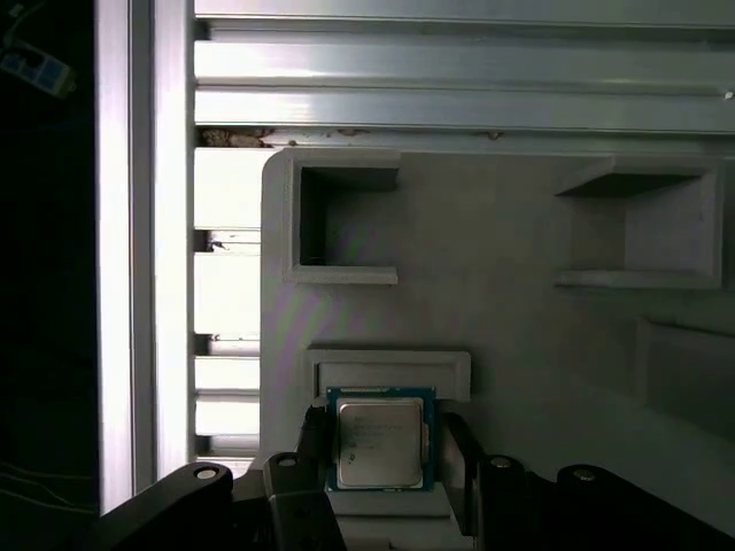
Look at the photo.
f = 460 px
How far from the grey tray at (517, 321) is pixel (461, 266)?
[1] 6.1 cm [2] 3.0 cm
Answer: [2] 3.0 cm
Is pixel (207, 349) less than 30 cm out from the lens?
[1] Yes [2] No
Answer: [1] Yes
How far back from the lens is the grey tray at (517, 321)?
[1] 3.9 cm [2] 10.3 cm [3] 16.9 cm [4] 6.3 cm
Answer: [3] 16.9 cm
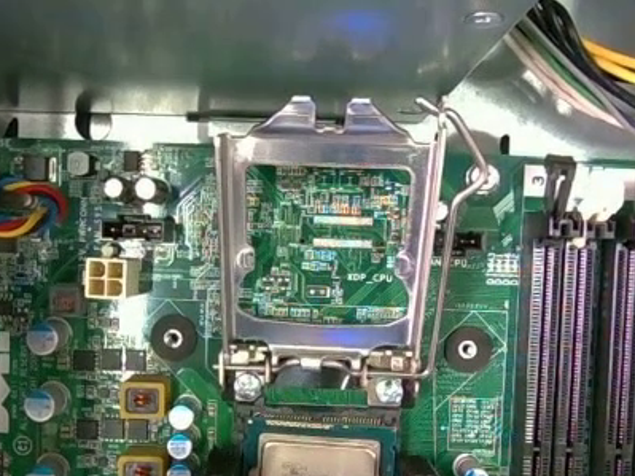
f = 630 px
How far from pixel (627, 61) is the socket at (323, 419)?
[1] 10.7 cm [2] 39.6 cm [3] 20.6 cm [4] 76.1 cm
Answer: [1] 10.7 cm
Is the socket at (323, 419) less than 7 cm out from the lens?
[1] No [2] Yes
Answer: [1] No
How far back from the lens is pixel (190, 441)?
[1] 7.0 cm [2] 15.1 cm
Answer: [2] 15.1 cm
